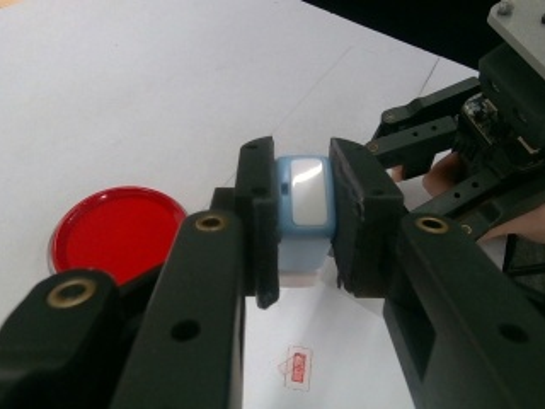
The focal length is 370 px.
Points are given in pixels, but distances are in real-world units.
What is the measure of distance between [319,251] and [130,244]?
141 millimetres

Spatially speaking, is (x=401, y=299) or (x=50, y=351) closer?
(x=50, y=351)

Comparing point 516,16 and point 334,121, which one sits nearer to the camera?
point 516,16

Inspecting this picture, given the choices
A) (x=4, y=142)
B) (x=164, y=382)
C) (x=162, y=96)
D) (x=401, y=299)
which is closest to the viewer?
(x=164, y=382)

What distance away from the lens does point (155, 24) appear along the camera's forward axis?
14.92 inches

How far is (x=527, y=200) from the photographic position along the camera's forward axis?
0.170 meters

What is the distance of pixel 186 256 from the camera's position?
70mm

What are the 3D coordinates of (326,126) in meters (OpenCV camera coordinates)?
(0.047, -0.068, 0.324)

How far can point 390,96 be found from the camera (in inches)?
14.47

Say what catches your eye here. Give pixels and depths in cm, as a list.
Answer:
- small light-blue block (304,212): 10.5 cm

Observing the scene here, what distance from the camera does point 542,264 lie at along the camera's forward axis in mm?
845

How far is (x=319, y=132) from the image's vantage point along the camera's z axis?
1.047ft

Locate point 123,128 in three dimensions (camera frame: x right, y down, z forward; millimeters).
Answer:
(-114, -58, 284)

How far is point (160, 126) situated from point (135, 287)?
0.776ft

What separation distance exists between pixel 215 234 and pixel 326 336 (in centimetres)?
15.7

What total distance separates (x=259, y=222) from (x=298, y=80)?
0.300m

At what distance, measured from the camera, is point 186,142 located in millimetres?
286

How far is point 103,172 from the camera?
0.256 metres
